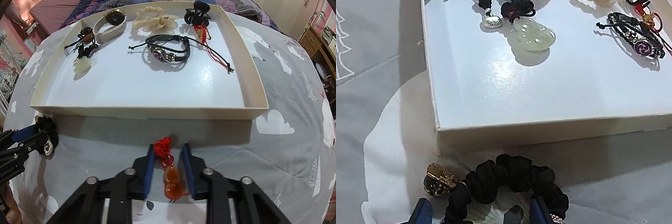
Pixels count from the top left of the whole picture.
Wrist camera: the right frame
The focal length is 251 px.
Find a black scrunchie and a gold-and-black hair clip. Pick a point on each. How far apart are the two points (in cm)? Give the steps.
Black scrunchie: at (503, 211), depth ~ 13.1 cm
Gold-and-black hair clip: at (439, 180), depth ~ 12.0 cm
Difference across the image ~ 3.7 cm
Depth difference = 13.1 - 12.0 = 1.1 cm
Total distance = sqrt(difference across the image**2 + depth difference**2) = sqrt(3.7**2 + 1.1**2) = 3.9 cm
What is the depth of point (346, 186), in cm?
12.1
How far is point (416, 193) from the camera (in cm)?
12.7
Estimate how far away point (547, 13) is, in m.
0.20
